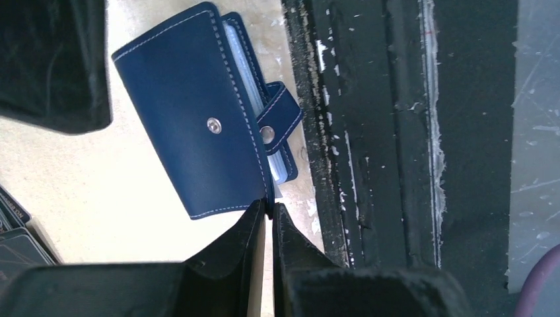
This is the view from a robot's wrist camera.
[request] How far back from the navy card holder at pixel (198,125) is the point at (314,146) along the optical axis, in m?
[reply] Looks like 0.03 metres.
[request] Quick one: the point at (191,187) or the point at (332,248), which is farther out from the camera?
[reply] The more distant is the point at (332,248).
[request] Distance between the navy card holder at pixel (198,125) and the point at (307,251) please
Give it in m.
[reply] About 0.09 metres, straight-line.
